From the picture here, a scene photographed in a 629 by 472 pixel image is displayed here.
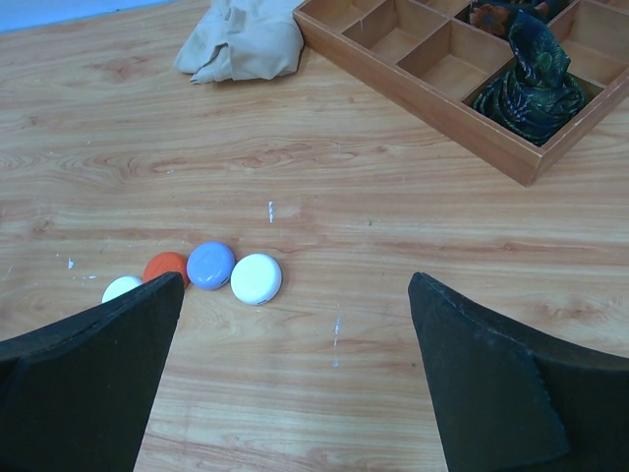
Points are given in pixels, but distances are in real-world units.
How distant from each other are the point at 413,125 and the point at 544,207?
0.509 ft

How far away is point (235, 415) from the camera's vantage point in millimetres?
328

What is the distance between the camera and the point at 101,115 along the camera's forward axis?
560 millimetres

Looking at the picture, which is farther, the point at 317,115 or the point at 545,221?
the point at 317,115

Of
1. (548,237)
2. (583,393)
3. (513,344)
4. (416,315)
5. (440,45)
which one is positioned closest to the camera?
(583,393)

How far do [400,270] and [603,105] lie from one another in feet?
0.741

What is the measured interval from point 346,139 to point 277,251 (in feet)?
0.488

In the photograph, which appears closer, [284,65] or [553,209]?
[553,209]

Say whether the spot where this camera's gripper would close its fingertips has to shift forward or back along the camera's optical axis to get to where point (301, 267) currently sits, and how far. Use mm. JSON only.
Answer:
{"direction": "forward", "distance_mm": 224}

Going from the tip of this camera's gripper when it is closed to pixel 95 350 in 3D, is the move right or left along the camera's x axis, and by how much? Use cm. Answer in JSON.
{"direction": "left", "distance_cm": 4.4}

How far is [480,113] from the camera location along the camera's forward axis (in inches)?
13.86

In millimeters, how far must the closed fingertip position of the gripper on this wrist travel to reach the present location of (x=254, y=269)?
218

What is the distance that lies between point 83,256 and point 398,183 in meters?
0.373

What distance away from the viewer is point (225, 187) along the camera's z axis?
441 millimetres

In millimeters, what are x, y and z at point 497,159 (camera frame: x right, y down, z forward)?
(174, -69, 356)

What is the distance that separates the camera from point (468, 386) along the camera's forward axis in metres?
0.099

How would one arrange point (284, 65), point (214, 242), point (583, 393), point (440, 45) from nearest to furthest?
point (583, 393) → point (214, 242) → point (440, 45) → point (284, 65)

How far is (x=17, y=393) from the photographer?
2.54 inches

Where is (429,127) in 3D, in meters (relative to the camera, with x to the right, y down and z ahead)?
(0.126, -0.113, 0.406)

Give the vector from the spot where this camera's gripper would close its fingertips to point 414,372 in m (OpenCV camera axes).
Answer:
(0.089, 0.093, 0.159)

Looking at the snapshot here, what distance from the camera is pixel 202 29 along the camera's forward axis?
1.717ft

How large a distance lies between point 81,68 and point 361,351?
0.645 meters

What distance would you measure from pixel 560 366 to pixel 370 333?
0.892 feet

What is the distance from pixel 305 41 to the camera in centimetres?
50.2

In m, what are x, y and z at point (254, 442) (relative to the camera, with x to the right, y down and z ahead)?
(-0.048, 0.173, 0.315)

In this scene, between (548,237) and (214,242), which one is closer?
(548,237)

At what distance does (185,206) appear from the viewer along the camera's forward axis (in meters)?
0.443
